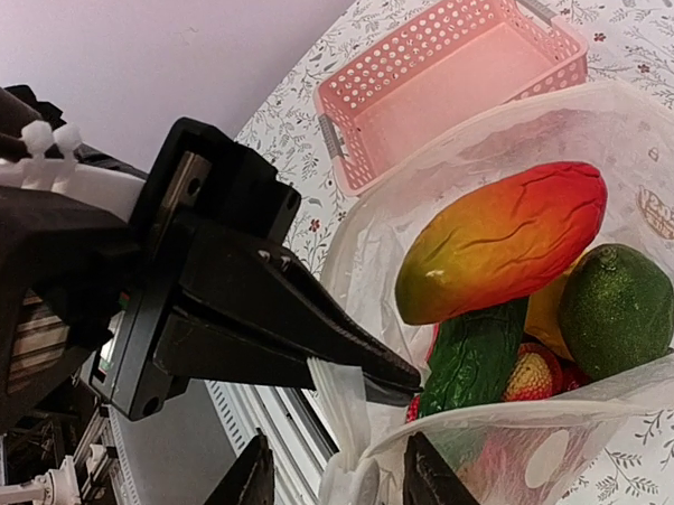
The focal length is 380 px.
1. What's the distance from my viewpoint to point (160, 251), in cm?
It's 10 centimeters away.
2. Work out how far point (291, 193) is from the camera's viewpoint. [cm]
15 centimeters or so.
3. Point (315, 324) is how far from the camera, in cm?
It's 10 centimeters away.
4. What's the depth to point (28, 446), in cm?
The depth is 214 centimeters.
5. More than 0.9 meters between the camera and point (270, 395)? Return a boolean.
False
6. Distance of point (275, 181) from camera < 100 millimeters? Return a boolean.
False
